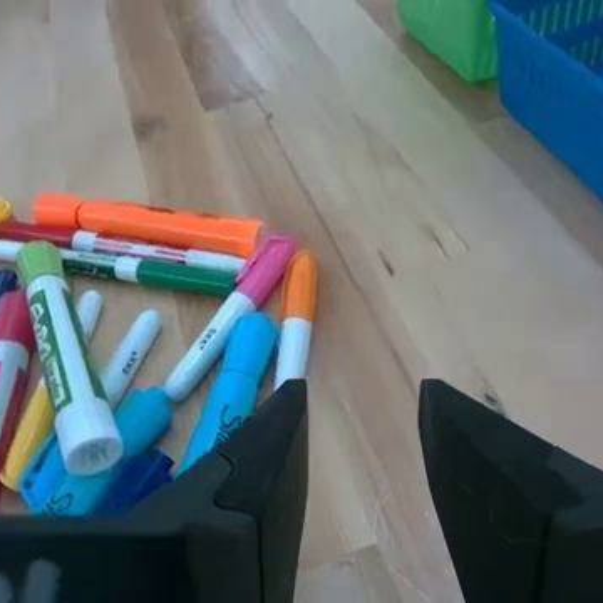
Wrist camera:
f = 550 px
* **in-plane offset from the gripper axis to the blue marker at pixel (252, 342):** 0.03 m left, then 0.03 m down.
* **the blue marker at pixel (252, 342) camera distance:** 0.21 m.
